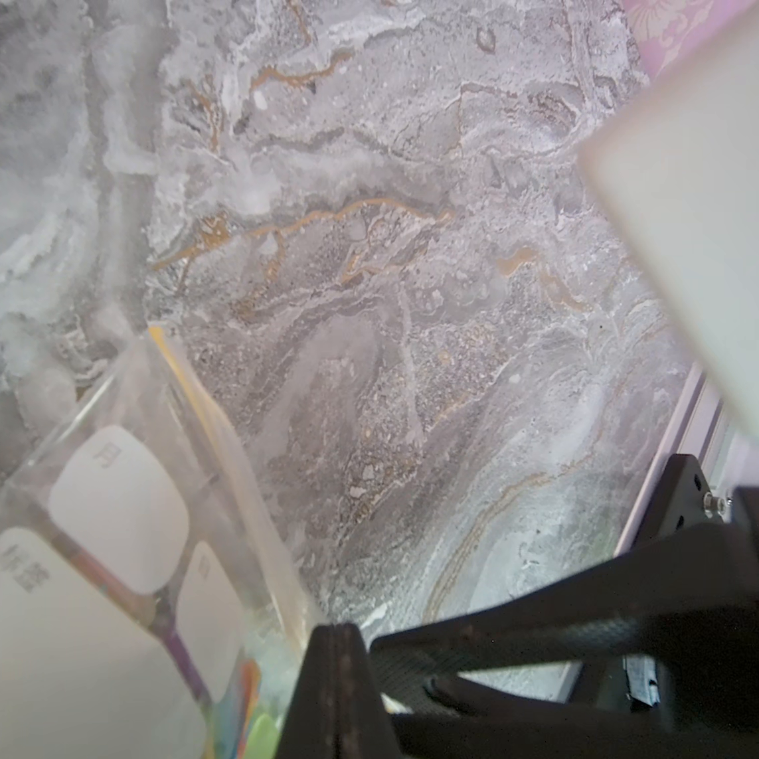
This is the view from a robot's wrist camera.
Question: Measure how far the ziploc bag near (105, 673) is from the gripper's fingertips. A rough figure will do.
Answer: about 2 inches

